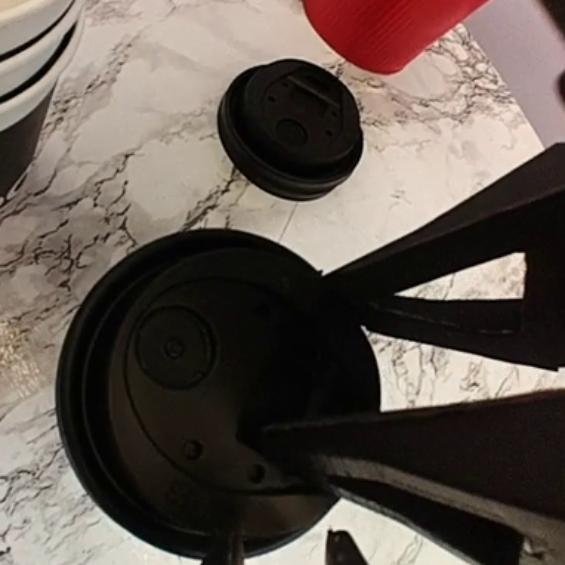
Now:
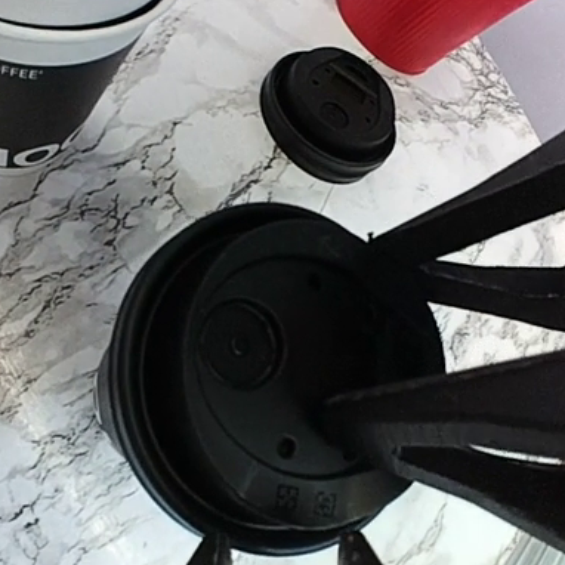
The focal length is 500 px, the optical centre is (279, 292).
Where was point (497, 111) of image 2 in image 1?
[485, 103]
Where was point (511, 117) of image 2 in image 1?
[501, 108]
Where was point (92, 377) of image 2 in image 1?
[52, 415]
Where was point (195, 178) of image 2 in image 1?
[149, 210]
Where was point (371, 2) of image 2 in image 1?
[338, 3]
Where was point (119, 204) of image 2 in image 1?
[72, 245]
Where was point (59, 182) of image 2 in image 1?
[13, 228]
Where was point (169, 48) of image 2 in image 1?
[121, 76]
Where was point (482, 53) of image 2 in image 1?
[469, 43]
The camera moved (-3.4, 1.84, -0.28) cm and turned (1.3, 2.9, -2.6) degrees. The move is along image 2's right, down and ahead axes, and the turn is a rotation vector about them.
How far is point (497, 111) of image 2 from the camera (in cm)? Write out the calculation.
Same point in image 1: (485, 103)
Lens distortion: too large to triangulate
Depth ≈ 44.3 cm
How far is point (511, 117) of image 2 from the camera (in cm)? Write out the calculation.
Same point in image 1: (501, 108)
Lens distortion: too large to triangulate
Depth ≈ 45.8 cm
